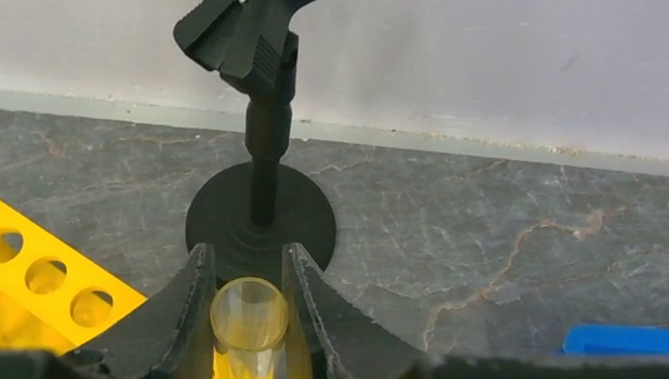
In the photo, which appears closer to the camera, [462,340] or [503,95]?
[462,340]

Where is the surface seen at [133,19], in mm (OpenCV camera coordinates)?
(-151, -128, 389)

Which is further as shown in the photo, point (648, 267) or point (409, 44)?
point (648, 267)

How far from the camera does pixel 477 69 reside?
1.408ft

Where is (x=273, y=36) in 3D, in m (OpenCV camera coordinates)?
(-0.024, -0.059, 0.210)

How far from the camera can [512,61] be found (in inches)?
16.63

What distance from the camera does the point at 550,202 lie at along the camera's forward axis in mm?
454

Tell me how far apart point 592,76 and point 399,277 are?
20.9cm

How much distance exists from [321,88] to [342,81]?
0.018m

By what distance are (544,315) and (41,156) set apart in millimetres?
394

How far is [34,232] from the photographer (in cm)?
27.5

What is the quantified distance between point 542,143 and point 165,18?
33.3cm

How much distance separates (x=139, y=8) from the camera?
0.381 metres

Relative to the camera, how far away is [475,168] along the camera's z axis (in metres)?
0.461

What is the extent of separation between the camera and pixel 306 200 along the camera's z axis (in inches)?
15.74

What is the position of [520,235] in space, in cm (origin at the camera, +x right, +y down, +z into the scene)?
(13.8, 3.5, 43.2)

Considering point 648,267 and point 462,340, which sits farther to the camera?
point 648,267

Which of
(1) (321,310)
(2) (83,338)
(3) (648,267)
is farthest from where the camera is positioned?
(3) (648,267)

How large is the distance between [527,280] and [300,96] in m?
0.224

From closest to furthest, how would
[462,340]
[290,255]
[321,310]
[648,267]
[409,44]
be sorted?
[321,310] < [290,255] < [462,340] < [409,44] < [648,267]

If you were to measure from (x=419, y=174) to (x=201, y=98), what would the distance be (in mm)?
193

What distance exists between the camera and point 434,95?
45.4 centimetres

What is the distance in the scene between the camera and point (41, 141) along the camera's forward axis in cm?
41.0
